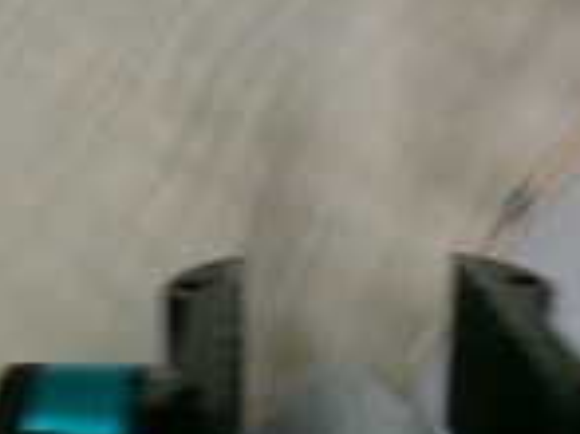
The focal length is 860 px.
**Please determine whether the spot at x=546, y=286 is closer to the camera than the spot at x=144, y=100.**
Yes.

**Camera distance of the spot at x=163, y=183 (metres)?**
Approximately 0.140 m.

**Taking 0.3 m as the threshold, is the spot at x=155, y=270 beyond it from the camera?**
No.

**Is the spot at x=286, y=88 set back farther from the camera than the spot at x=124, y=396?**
Yes.

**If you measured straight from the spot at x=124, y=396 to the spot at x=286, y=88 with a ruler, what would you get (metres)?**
Approximately 0.084 m.

